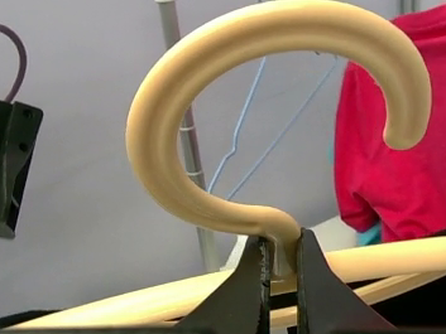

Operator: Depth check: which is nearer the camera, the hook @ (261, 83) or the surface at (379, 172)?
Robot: I'd say the surface at (379, 172).
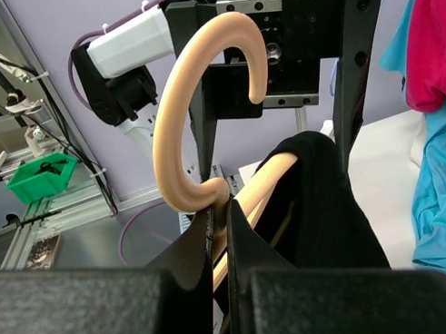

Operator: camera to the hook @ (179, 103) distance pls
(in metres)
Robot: Maybe 0.103 metres.
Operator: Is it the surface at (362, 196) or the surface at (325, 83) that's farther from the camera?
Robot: It would be the surface at (325, 83).
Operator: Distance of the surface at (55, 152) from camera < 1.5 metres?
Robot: yes
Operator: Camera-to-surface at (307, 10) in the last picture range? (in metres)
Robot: It's 0.234 metres away.
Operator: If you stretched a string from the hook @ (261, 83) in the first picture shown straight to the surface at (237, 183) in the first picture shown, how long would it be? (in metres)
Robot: About 0.187 metres apart.
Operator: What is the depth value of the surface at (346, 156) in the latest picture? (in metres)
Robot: It's 0.225 metres away.
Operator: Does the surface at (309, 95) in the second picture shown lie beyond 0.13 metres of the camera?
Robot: yes
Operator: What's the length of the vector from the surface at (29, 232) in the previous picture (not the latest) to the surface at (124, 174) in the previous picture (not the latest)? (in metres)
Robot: It's about 0.163 metres.
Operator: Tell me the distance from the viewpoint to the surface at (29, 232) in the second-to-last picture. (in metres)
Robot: Roughly 0.786 metres.
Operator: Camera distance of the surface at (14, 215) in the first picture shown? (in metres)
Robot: The camera is 0.337 metres from the surface at (14, 215) in the first picture shown.
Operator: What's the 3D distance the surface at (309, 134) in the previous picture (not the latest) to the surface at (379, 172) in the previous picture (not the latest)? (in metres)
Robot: Around 0.288 metres.
